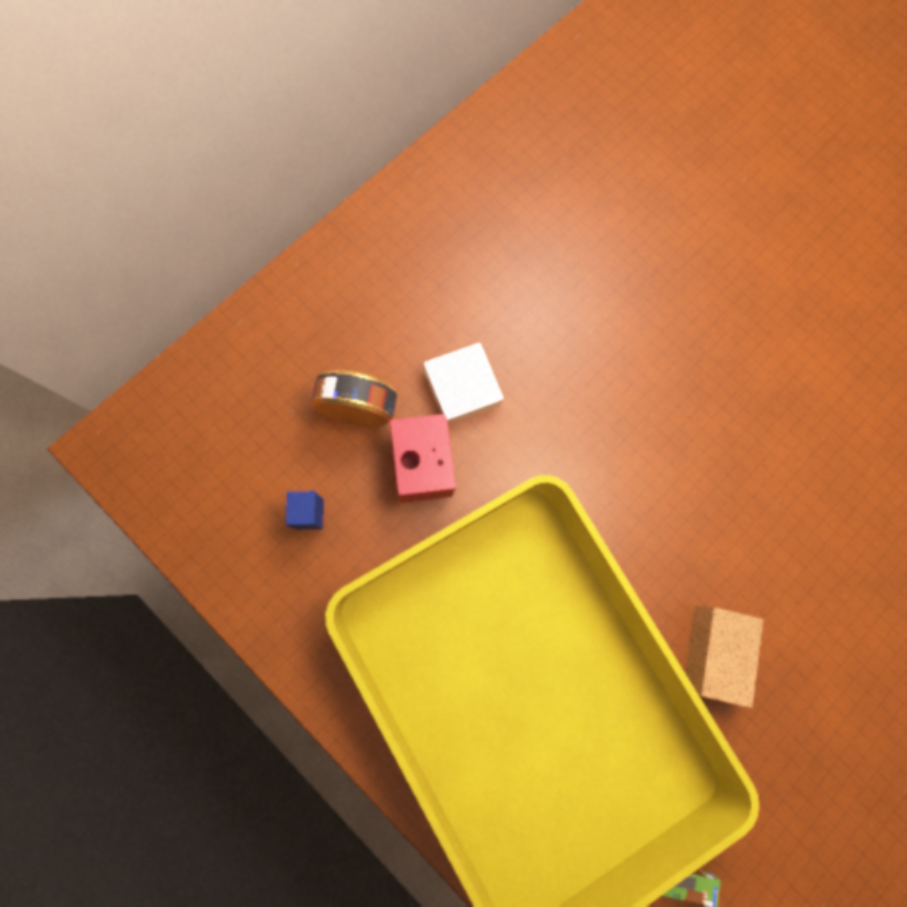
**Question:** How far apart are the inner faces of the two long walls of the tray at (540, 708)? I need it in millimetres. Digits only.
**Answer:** 252

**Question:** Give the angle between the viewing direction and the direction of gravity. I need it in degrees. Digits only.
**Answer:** 12

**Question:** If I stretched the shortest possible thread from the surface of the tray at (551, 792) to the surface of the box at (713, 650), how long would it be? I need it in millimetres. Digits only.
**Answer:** 11

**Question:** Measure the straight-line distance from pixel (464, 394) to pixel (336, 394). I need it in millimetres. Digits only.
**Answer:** 141

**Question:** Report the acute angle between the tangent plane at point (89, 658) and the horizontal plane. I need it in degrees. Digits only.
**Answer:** 90

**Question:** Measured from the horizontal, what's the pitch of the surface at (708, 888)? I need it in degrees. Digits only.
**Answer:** 1

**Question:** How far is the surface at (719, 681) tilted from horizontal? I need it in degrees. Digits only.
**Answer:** 0

